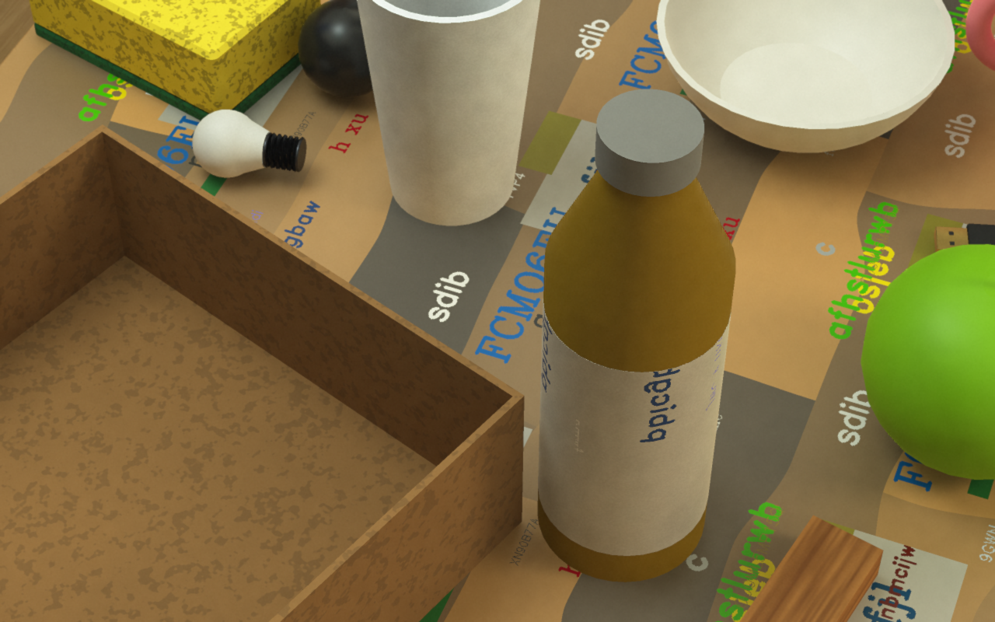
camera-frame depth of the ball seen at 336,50 I'd say 84 centimetres.
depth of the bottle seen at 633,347 I'd say 63 centimetres.
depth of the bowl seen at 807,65 I'd say 88 centimetres.
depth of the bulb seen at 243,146 I'd say 82 centimetres.
